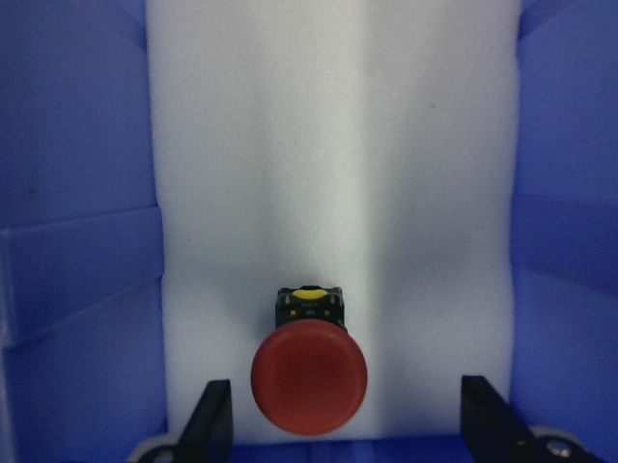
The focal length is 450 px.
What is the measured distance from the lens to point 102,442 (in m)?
0.16

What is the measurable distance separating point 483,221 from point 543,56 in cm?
7.6

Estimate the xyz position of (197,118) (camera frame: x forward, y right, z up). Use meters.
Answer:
(0.209, -0.055, 0.052)

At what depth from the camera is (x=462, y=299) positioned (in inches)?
8.61

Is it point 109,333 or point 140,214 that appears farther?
point 140,214

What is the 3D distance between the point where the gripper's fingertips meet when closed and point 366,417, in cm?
7.5

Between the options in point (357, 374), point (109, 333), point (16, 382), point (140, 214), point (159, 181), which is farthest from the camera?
point (159, 181)

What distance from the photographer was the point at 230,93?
0.21 meters

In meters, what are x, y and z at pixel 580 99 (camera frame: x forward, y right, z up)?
(0.166, 0.099, 0.048)

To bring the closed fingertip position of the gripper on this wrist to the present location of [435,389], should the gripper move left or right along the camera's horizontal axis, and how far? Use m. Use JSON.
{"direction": "right", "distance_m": 0.049}

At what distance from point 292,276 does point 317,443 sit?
8.6cm

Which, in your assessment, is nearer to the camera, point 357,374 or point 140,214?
point 357,374

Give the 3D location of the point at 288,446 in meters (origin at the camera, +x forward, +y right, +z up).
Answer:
(0.223, -0.013, -0.109)

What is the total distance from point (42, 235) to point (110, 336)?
0.05 m

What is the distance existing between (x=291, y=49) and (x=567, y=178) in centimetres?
13.1

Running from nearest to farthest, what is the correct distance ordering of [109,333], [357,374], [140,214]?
[357,374], [109,333], [140,214]

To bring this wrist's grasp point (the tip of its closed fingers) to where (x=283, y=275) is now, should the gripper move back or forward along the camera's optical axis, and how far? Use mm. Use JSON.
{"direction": "forward", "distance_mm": 58}

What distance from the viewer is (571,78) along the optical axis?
0.17 m

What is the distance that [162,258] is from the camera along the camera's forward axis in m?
0.21

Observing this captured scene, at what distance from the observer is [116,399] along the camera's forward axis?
0.17m

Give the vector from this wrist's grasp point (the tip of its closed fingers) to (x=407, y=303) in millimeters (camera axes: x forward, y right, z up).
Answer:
(59, 34, 23)

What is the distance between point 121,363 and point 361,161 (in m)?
0.13

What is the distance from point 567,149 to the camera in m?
0.17

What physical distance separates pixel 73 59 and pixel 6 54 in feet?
0.11

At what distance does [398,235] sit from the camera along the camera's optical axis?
0.22 m

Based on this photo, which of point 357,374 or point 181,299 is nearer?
point 357,374

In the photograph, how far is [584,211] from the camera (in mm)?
165
